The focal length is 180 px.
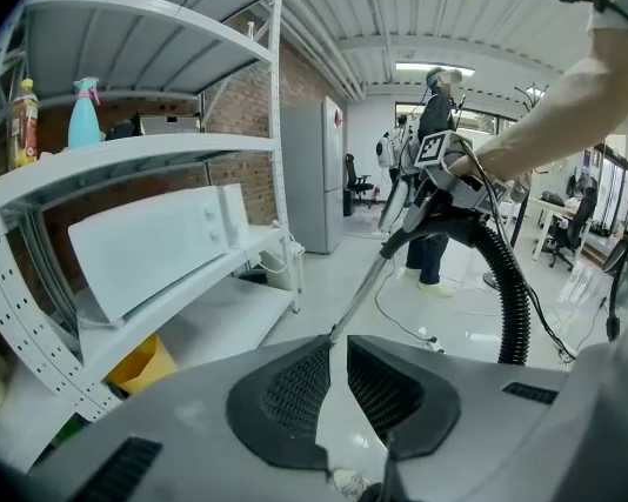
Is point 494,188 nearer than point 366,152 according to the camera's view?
Yes

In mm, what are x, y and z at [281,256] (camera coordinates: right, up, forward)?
(-198, -36, 1091)

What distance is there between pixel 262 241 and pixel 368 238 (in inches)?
70.70

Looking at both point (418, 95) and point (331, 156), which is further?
point (418, 95)

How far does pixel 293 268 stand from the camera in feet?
3.583

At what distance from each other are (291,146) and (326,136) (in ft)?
1.168

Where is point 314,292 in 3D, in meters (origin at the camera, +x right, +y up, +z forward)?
(0.002, -0.328, 1.397)

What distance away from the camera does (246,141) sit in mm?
600

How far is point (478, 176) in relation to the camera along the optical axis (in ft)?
0.587

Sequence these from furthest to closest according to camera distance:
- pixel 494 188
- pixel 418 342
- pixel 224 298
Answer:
pixel 224 298, pixel 418 342, pixel 494 188

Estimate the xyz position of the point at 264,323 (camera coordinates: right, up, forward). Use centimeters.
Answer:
(-27.1, -38.6, 90.7)

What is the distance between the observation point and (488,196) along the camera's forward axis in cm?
16.9

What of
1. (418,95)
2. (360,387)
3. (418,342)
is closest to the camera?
(360,387)

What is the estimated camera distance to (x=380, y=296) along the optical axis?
4.154ft

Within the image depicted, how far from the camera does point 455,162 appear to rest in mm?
207

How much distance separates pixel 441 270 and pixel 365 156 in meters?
3.699

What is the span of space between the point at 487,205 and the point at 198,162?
4.366ft

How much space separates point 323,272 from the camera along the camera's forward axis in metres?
1.644

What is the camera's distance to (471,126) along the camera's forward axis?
9.097 feet

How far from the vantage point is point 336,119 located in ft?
5.003

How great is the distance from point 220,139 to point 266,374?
0.665m

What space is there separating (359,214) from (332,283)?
2339mm

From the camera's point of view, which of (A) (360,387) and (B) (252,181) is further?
(B) (252,181)
